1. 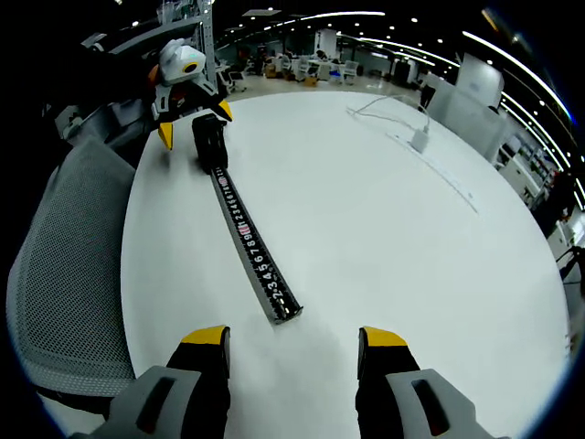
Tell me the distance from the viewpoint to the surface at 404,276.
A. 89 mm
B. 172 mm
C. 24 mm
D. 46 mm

B

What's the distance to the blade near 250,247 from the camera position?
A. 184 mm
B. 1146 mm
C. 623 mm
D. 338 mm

A

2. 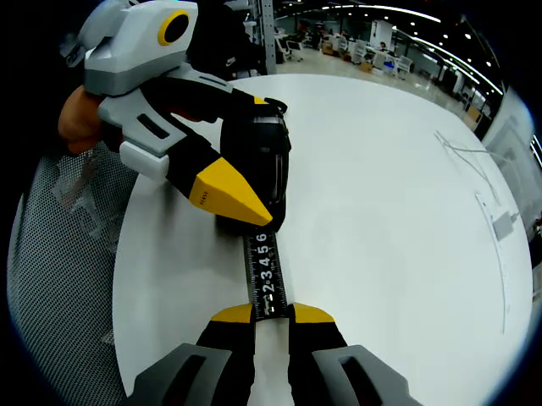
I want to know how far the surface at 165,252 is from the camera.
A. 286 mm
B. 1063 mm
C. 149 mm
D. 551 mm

C

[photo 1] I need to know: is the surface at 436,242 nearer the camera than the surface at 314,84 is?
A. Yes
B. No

A

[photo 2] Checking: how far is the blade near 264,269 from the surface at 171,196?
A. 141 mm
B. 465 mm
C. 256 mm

A

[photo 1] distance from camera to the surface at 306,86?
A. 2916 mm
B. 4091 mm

A

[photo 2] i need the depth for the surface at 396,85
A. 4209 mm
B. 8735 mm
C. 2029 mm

C

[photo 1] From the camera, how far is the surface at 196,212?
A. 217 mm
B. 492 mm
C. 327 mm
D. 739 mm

A

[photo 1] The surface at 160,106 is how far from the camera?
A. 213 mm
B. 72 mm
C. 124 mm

A

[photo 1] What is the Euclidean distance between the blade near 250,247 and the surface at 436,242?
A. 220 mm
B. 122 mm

A

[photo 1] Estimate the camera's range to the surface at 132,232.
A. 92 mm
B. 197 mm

B

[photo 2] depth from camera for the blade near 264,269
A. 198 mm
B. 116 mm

B

